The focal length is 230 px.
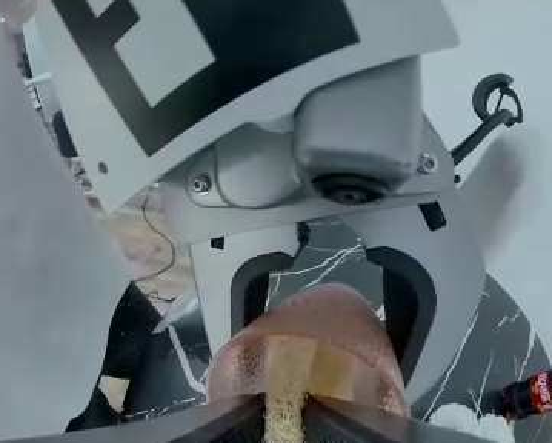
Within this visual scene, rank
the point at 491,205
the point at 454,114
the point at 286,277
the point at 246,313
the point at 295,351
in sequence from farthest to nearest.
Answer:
the point at 454,114 → the point at 491,205 → the point at 286,277 → the point at 246,313 → the point at 295,351

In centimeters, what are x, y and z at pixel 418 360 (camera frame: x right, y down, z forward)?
(7.1, 6.4, 8.8)

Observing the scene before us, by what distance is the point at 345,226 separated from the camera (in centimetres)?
45.0

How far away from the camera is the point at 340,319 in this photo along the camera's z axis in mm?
86

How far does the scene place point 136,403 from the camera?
18.6 cm

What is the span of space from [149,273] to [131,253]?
0.216 meters

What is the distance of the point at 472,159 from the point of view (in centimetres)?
97.2

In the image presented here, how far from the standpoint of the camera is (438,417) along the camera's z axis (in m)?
0.180

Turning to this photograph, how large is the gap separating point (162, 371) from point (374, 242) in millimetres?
273

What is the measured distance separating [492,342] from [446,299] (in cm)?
42.0

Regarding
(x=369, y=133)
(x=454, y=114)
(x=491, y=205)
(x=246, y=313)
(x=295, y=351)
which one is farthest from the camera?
(x=454, y=114)

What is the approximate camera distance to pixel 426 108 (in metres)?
1.448

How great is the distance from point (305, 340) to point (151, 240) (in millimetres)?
1490

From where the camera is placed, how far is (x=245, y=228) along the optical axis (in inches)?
3.93

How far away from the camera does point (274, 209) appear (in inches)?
3.76

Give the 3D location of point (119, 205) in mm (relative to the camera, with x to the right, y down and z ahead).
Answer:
(-51, -7, 70)

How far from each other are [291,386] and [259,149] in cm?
8.2

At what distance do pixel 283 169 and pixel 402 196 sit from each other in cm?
4.2

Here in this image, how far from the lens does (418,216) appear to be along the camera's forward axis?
0.274 ft

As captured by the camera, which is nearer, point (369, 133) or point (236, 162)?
point (369, 133)

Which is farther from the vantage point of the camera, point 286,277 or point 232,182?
point 286,277

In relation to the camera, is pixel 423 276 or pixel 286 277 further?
pixel 286 277

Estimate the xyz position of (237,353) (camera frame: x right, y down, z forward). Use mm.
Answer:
(-15, 49, 77)
